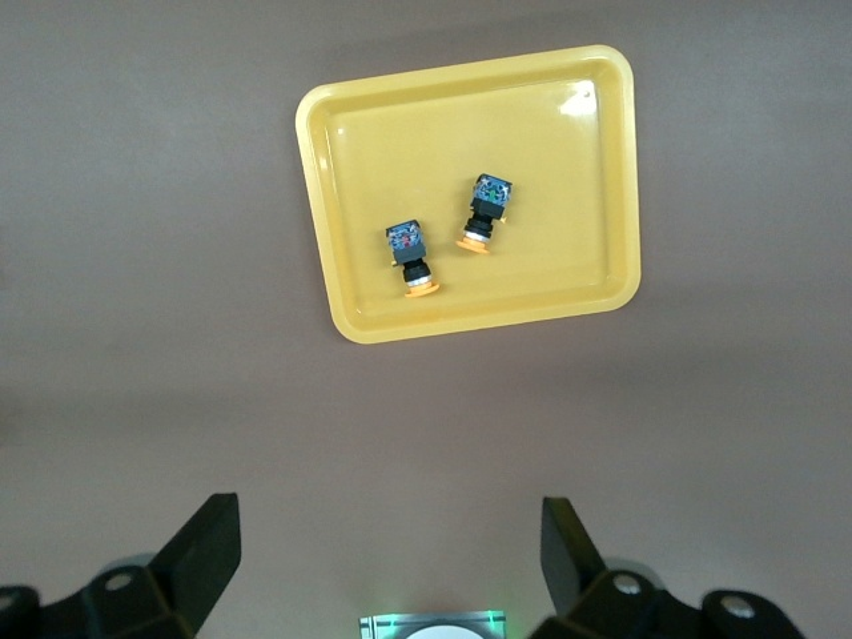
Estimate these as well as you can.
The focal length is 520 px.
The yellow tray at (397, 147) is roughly 331 mm across.
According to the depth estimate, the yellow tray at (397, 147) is 535 mm from the camera.
